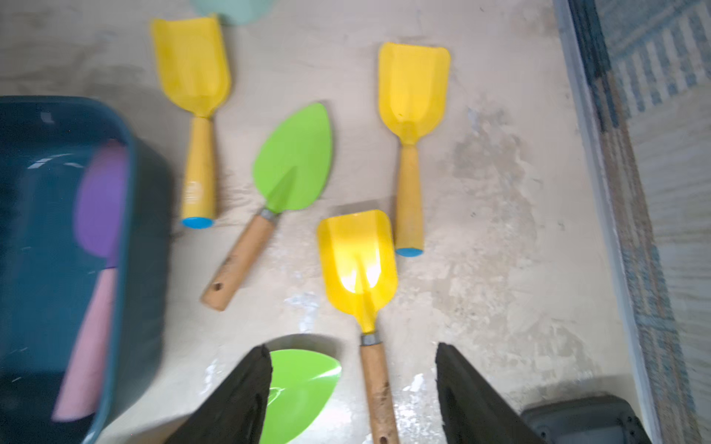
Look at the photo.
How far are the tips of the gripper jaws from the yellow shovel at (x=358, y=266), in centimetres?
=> 14.1 cm
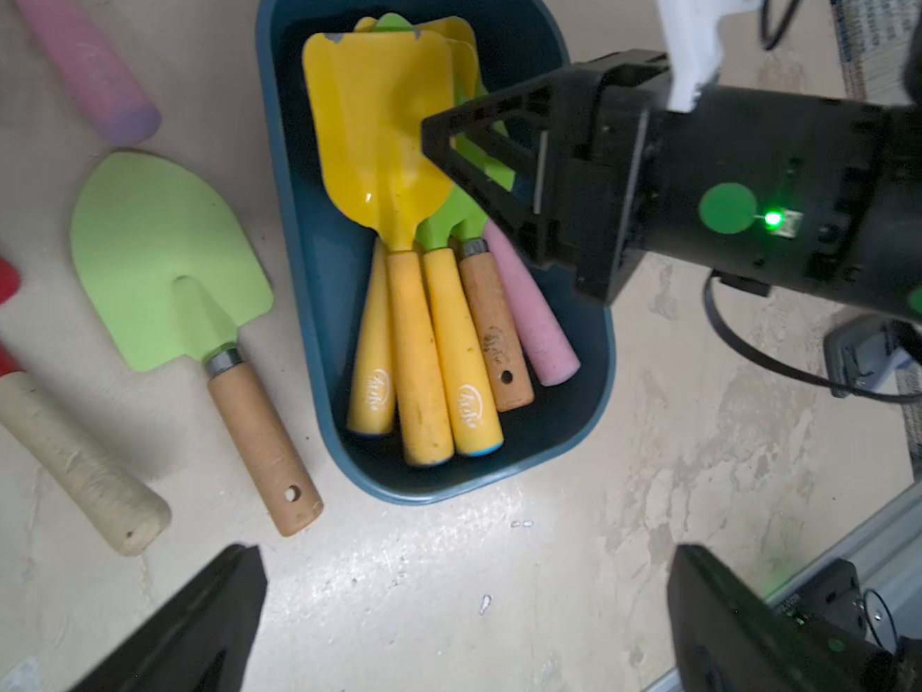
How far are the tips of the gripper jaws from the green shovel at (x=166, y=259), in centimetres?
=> 21.2 cm
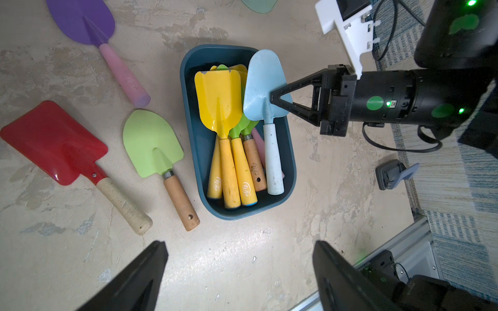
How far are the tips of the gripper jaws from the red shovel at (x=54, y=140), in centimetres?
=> 27.5 cm
